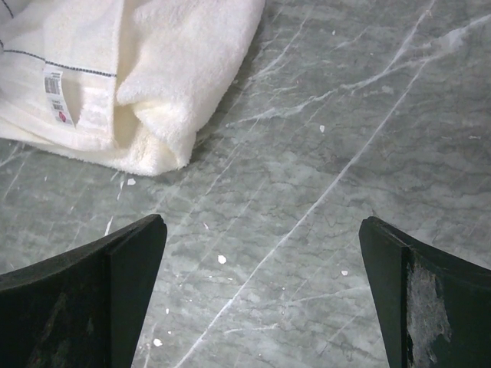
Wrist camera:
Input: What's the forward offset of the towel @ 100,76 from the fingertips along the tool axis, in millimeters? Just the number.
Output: 156
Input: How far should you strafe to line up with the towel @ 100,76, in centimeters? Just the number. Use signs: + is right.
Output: -13.6
